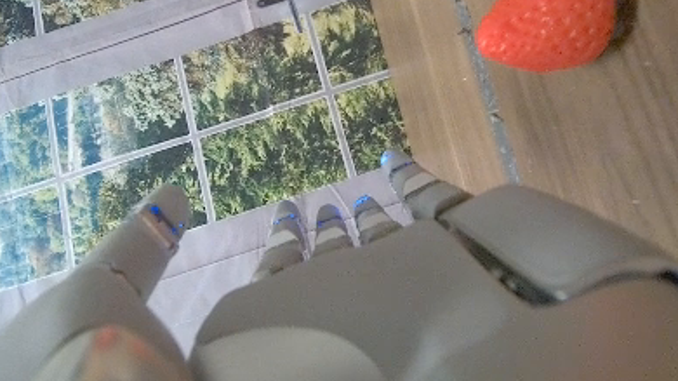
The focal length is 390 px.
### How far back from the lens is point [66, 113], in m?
0.534 meters.

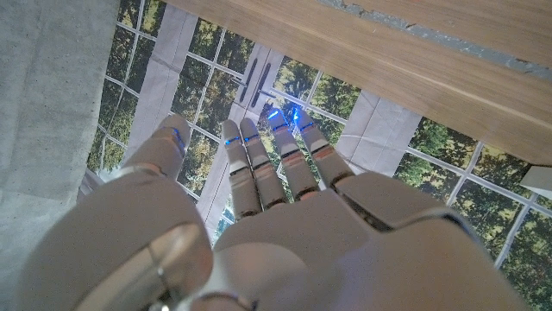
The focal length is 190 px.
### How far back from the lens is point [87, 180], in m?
0.873 meters.

